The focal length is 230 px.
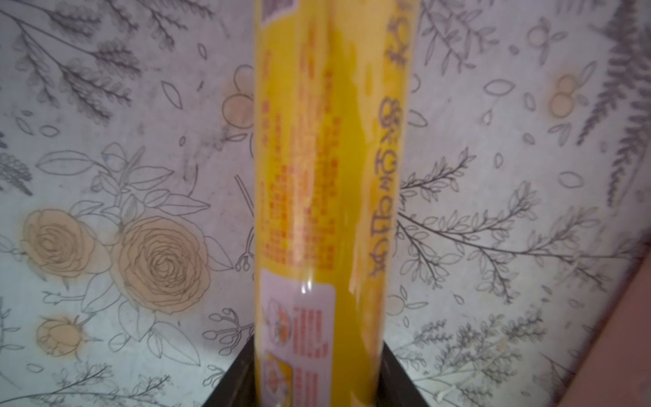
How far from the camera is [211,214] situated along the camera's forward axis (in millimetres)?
89

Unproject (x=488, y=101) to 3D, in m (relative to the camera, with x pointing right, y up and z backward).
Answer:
(0.062, 0.037, -0.083)

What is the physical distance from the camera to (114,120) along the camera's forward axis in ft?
0.270

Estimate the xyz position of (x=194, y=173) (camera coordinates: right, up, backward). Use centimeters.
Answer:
(-4.7, 1.3, -8.6)

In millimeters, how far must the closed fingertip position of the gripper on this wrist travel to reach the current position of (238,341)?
35

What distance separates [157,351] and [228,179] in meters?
0.079

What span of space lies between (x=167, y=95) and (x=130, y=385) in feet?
0.388

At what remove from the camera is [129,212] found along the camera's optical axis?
0.290 feet

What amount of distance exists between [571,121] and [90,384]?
224 millimetres

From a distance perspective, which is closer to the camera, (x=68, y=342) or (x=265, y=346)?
(x=265, y=346)

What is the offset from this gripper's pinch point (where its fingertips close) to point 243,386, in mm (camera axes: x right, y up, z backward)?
(-22, 2, 29)

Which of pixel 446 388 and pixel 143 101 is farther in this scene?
pixel 446 388

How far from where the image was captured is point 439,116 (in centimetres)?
8.4

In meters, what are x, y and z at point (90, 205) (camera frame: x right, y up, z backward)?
(-0.088, 0.002, -0.088)

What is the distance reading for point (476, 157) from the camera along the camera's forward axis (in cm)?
8.6

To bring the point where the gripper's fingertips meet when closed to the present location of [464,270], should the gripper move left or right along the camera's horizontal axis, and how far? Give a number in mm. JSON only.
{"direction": "right", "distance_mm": 61}

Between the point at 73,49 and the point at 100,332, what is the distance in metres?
0.103

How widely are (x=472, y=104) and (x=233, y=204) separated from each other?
96 mm

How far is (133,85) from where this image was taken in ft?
0.263

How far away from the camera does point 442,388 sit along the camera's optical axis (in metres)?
0.105

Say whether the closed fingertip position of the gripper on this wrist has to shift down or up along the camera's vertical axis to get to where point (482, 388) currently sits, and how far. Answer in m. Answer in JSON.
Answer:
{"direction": "down", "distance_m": 0.027}

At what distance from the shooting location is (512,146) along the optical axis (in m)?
0.086

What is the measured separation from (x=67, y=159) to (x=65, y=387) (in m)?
0.097

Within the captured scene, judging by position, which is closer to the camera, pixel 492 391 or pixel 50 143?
pixel 50 143

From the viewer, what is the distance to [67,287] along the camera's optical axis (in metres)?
0.093
